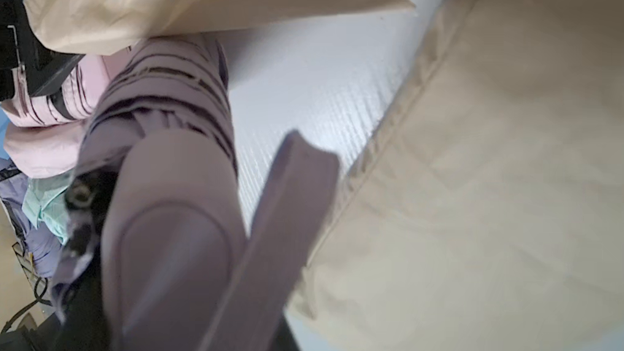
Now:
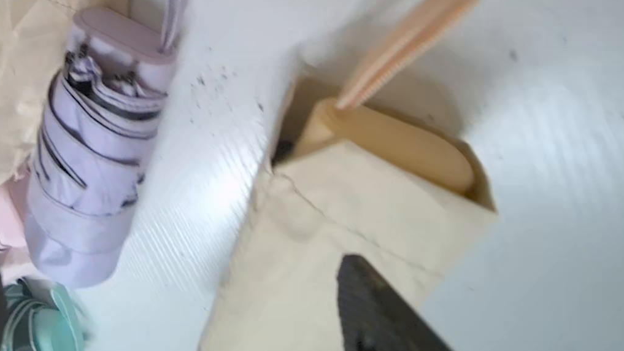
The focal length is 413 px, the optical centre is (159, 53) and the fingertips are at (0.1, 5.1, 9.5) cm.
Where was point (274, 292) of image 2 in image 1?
[447, 184]
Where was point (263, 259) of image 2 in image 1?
[439, 131]
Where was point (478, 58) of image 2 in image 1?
out of view
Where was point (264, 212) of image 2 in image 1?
[450, 58]
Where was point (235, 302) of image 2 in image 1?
[375, 197]
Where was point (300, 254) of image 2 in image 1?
[515, 121]
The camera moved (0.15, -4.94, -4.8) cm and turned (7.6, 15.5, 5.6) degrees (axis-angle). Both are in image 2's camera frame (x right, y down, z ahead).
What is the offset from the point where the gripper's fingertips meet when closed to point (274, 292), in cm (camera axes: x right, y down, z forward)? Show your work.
Match in image 1: (447, 184)
Lens distortion: small, but non-square pixels can throw off triangulation
Depth by eye: about 16.9 cm
Right of the camera: about 4.7 cm
Down from the camera: about 9.1 cm
Offset = (right, down, depth) - fingertips = (4.7, 9.1, 16.9) - (0.1, 5.1, 9.5) = (4.6, 4.0, 7.4) cm
Between the fingers? no
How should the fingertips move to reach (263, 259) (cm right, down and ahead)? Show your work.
Match in image 1: (439, 131)
Lens distortion: small, but non-square pixels can throw off triangulation
Depth by eye: about 16.8 cm
Right of the camera: about 4.2 cm
Down from the camera: about 7.8 cm
Offset = (right, down, depth) - fingertips = (4.2, 7.8, 16.8) - (0.1, 5.1, 9.5) = (4.1, 2.7, 7.3) cm
Between the fingers? no
